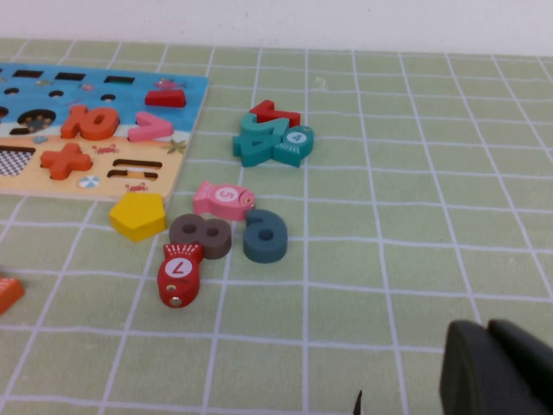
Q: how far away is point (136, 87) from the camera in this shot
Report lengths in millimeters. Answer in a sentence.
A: The camera is 511 millimeters from point (136, 87).
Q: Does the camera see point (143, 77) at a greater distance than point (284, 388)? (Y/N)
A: Y
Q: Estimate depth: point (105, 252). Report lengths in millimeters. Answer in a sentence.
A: The depth is 363 millimeters.
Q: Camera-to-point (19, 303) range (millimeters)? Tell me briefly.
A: 330 millimeters or so.
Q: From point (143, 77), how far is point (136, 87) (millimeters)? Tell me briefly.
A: Approximately 20 millimeters.
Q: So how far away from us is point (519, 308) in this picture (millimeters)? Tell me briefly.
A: Depth: 348 millimeters.
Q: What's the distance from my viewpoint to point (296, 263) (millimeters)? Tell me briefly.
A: Roughly 364 millimeters.
